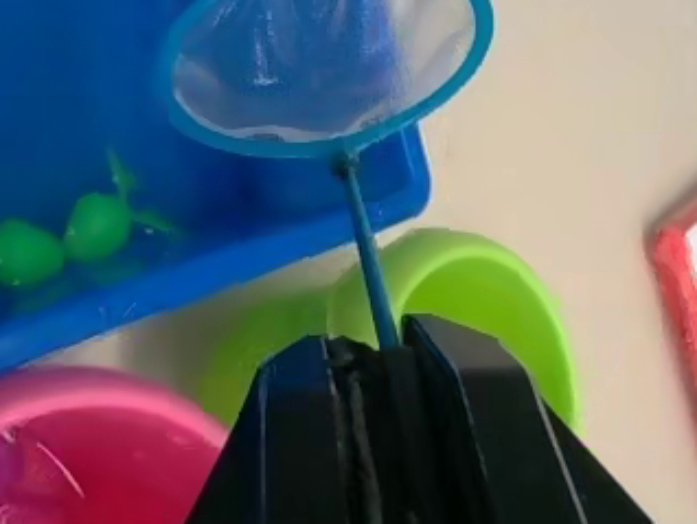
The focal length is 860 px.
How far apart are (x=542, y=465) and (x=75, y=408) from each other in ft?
0.482

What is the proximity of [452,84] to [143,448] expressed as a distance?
114mm

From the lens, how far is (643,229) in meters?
0.523

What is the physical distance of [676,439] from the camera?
0.520 m

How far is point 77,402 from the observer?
18.6 cm

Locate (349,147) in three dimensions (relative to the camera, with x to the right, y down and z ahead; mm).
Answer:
(0, -24, 188)

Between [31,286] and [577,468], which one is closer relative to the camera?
[577,468]

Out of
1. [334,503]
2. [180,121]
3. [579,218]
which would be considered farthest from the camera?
[579,218]

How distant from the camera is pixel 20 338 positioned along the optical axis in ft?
0.625

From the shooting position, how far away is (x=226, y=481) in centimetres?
6.5

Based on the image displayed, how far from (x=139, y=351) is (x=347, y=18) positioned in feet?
0.419

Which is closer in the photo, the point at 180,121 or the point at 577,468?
the point at 577,468

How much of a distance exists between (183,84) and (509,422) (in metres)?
0.144

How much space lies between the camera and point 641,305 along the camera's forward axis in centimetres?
51.0

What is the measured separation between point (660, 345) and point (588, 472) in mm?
486

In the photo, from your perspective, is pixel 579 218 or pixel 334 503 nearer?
pixel 334 503

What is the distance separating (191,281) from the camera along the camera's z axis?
0.226 m

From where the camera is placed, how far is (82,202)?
0.254m

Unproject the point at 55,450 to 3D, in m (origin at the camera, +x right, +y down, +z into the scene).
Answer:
(-0.078, 0.050, 0.221)

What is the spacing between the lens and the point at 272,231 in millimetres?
252

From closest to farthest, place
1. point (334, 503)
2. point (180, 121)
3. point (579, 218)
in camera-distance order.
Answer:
point (334, 503) → point (180, 121) → point (579, 218)

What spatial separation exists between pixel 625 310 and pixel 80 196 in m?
0.343

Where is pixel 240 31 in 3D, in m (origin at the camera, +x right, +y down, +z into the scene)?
(-0.025, -0.052, 0.198)
